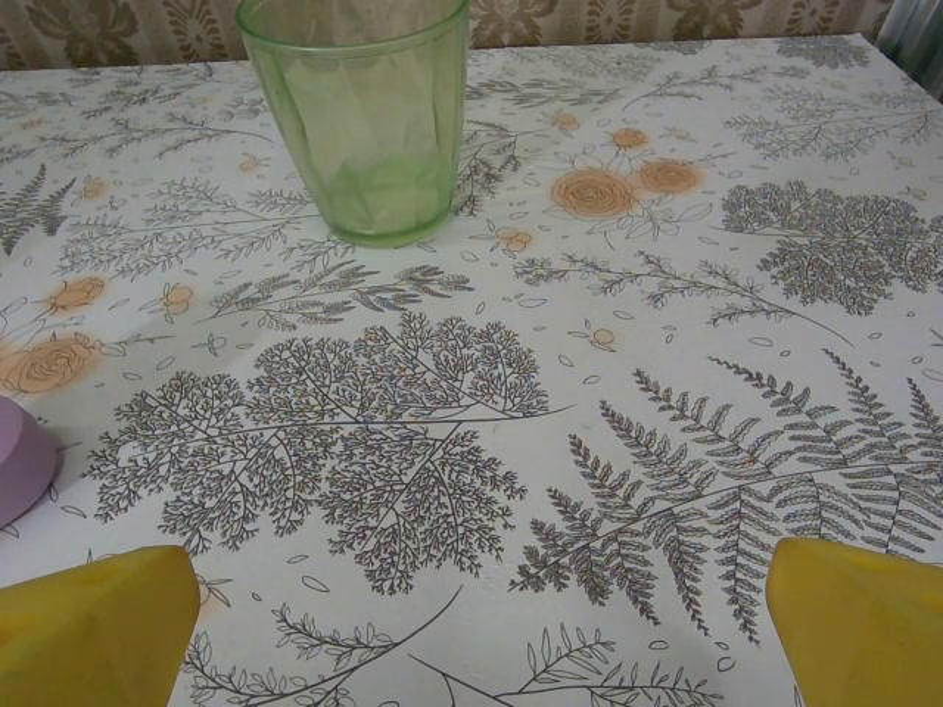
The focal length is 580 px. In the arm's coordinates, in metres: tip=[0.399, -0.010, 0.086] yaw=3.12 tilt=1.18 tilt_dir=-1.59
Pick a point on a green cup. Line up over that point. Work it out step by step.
Green cup: at (361, 77)
Spot straight below the gripper: (489, 680)
Error right in the picture ≈ -0.035 m
Error up in the picture ≈ 0.158 m
Picture right, in the arm's axes = (cos(yaw), sin(yaw)) = (cos(3.12), sin(3.12)) = (-1.000, 0.022)
Picture up, in the arm's axes = (-sin(yaw), cos(yaw)) = (-0.022, -1.000)
Move = error right × picture right + error up × picture up = -0.035 × (-1.000, 0.022) + 0.158 × (-0.022, -1.000) = (0.032, -0.159) m
Goal = tip + move = (0.399, -0.010) + (0.032, -0.159) = (0.431, -0.169) m
Length of the move = √(0.032² + (-0.159)²) = 0.162 m
Lined up before the move (within 0.02 m)? 0.162 ≥ 0.02, so no
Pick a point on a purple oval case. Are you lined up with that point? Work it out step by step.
Purple oval case: at (27, 449)
Spot straight below the gripper: (489, 680)
Error right in the picture ≈ -0.137 m
Error up in the picture ≈ 0.060 m
Picture right, in the arm's axes = (cos(yaw), sin(yaw)) = (cos(3.12), sin(3.12)) = (-1.000, 0.022)
Picture up, in the arm's axes = (-sin(yaw), cos(yaw)) = (-0.022, -1.000)
Move = error right × picture right + error up × picture up = -0.137 × (-1.000, 0.022) + 0.060 × (-0.022, -1.000) = (0.136, -0.063) m
Goal = tip + move = (0.399, -0.010) + (0.136, -0.063) = (0.535, -0.073) m
Length of the move = √(0.136² + (-0.063)²) = 0.150 m
Lined up (within 0.02 m)? 0.150 ≥ 0.02, so no
